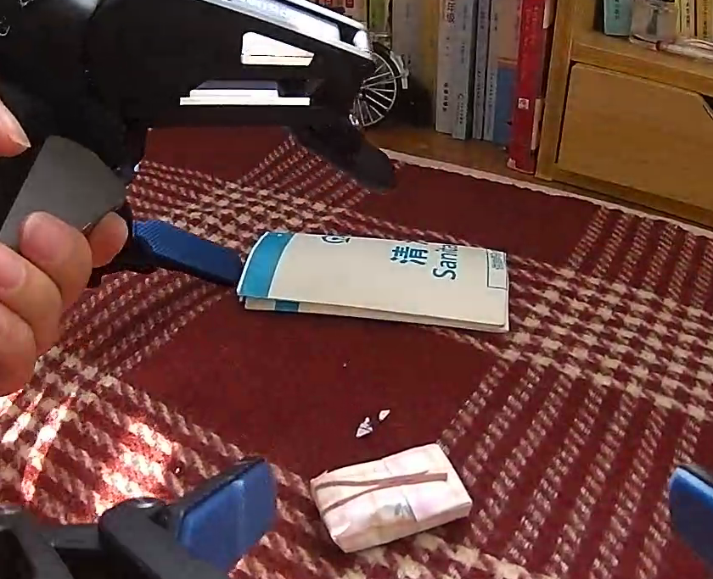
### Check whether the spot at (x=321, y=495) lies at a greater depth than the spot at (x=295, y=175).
no

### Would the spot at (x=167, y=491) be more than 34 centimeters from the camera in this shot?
no

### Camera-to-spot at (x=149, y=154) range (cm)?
41.9

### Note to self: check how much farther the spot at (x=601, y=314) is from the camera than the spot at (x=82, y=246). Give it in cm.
8.8

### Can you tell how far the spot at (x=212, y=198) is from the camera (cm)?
36.1

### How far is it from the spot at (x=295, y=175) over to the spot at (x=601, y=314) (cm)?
20.6

